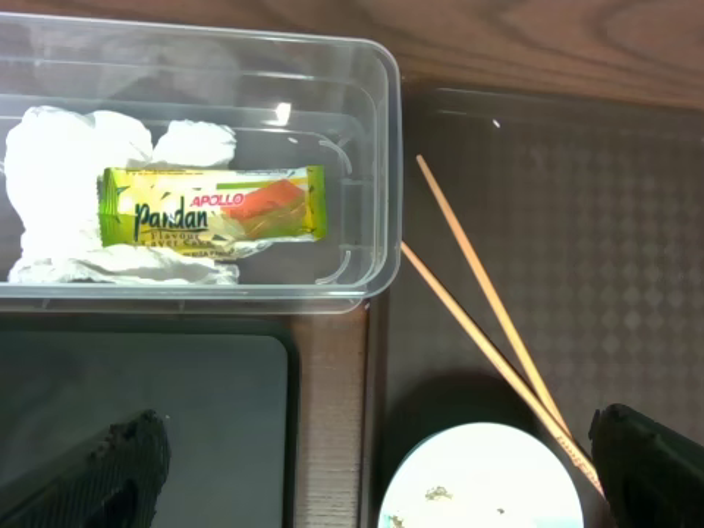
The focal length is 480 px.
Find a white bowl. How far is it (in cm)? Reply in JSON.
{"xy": [481, 477], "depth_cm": 30.4}
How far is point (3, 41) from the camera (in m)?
0.255
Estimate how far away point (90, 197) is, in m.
0.266
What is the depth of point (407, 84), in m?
0.354
